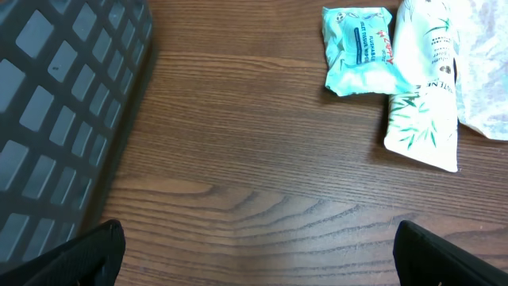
Q: Tell me the sideways distance I'd have to cover to line up with the teal packet at pixel [362, 71]. Report lengths in centimeters.
A: 10.4 centimeters right
Q: Along the approach vector, what's the offset from the TCP to the long packet at pixel [421, 137]? Report lengths in centimeters.
A: 13.4 centimeters
Q: Please estimate how far the teal packet at pixel [362, 71] lies ahead of the gripper tips along its pointing axis. Report lengths in centimeters.
A: 18.4 centimeters
Q: How far is the teal packet at pixel [362, 71] from the tool's pointing line, up or down, in the wrist camera image? Report lengths in centimeters.
A: 2.6 centimeters up
Q: Tell me which way, left or right, the TCP should go for the long packet at pixel [421, 137].
A: right
